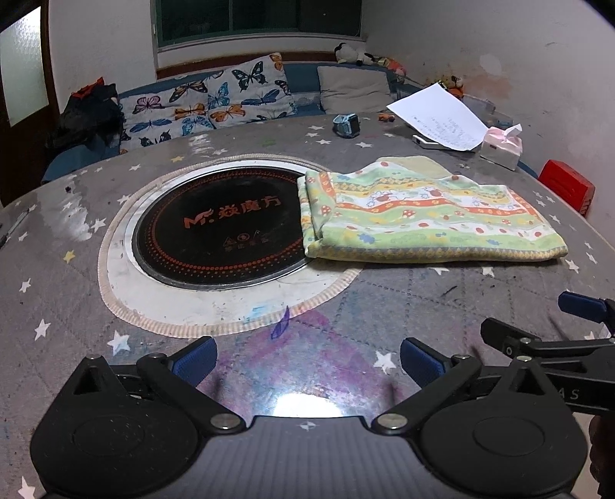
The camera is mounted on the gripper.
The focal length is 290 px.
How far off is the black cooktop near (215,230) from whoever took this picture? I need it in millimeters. 288
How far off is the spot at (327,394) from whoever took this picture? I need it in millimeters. 168
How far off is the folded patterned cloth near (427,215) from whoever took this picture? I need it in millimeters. 273
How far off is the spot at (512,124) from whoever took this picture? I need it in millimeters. 1369
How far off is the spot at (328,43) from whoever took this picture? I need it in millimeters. 2103
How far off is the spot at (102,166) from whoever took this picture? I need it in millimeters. 440
